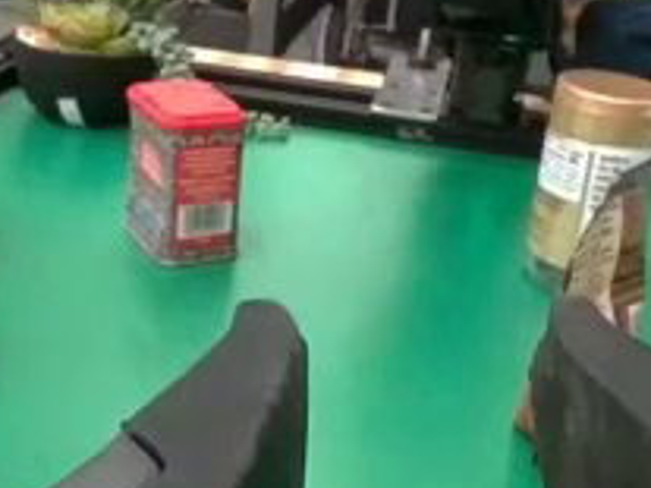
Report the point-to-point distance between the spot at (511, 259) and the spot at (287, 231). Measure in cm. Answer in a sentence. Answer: I'd say 12.7 cm.
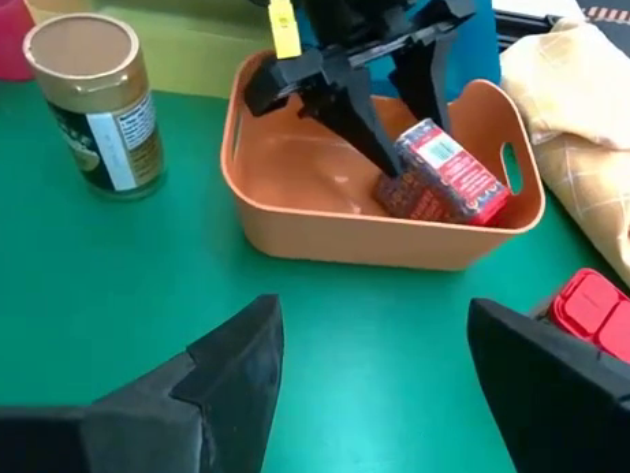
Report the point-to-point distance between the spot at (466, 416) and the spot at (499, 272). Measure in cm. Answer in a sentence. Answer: I'd say 11.7 cm.
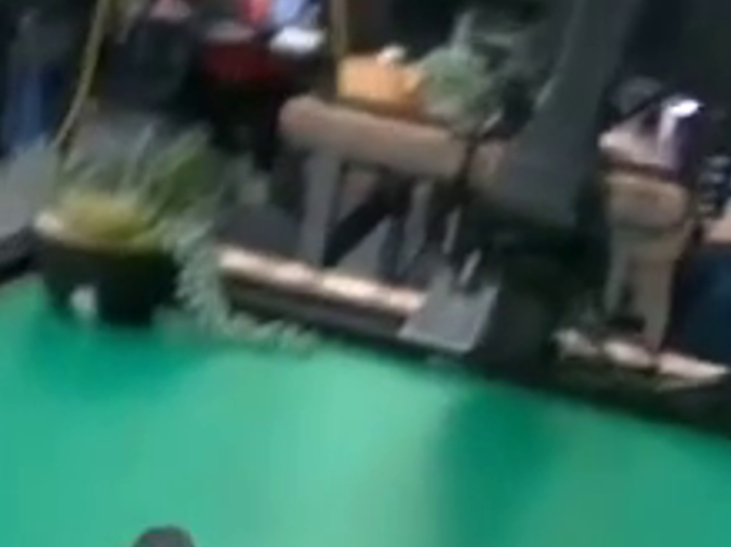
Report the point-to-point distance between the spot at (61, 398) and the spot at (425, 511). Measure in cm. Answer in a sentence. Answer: I'd say 21.9 cm.
